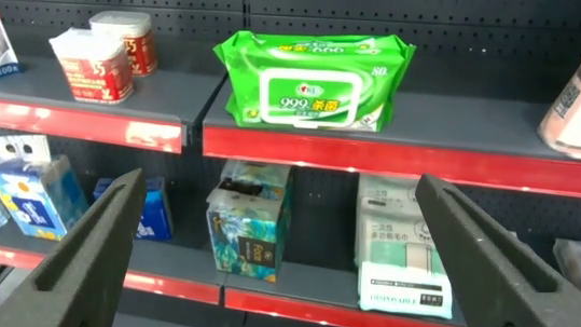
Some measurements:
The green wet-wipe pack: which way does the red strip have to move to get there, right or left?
Left
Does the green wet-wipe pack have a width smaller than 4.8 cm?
Nope
